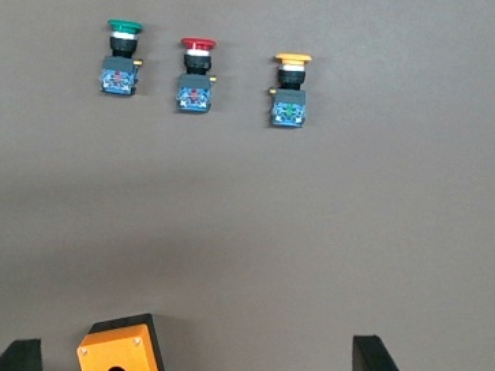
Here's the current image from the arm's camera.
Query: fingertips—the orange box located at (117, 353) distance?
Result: 44.1 cm
